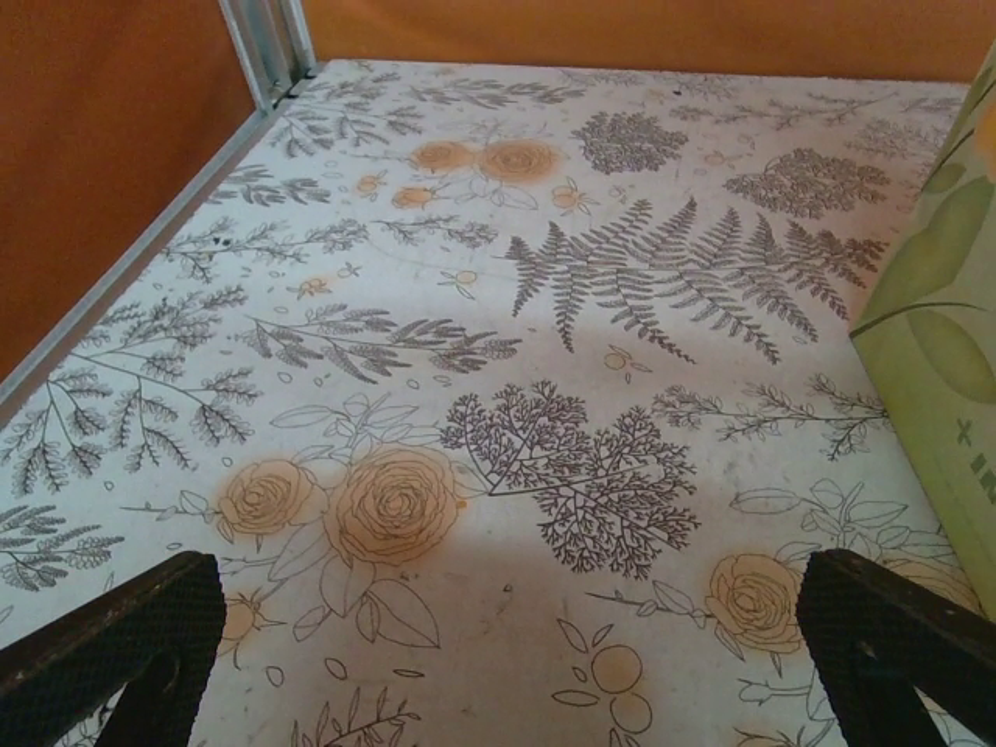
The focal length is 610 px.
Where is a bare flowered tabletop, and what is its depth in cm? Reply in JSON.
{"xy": [467, 312], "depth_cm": 23.7}
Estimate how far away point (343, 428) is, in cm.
20.4
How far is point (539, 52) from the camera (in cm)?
41.5
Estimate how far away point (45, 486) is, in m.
0.20
